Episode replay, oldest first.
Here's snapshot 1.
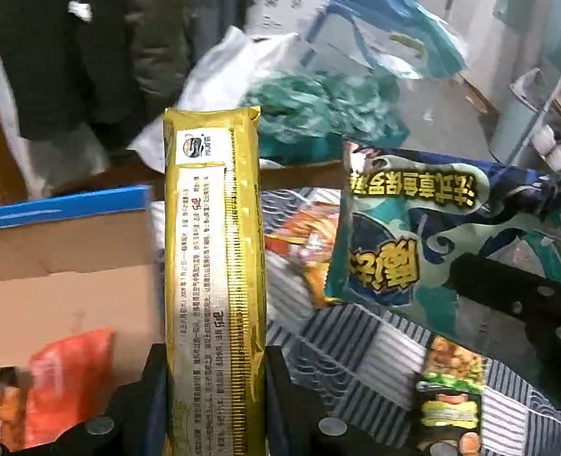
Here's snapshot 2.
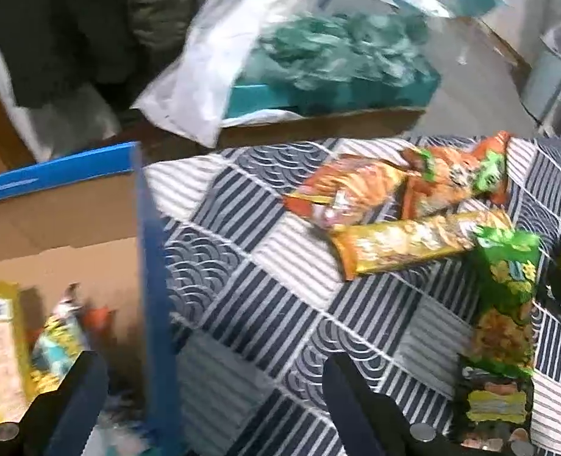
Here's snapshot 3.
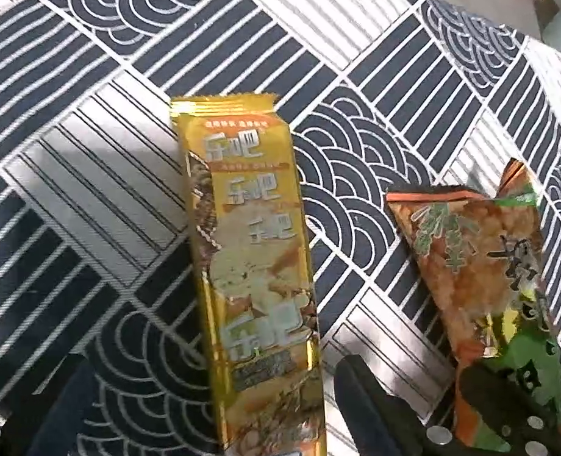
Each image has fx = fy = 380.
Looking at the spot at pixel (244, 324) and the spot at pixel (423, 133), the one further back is the spot at pixel (423, 133).
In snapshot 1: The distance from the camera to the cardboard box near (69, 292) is 12.8 inches.
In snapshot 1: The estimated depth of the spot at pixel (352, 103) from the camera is 20.7 inches.
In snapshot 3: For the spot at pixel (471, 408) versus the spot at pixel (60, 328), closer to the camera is the spot at pixel (60, 328).
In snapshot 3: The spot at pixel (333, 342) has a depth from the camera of 6.1 inches.
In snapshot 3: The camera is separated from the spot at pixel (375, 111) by 7.1 inches.
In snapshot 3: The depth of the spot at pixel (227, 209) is 4.8 inches.
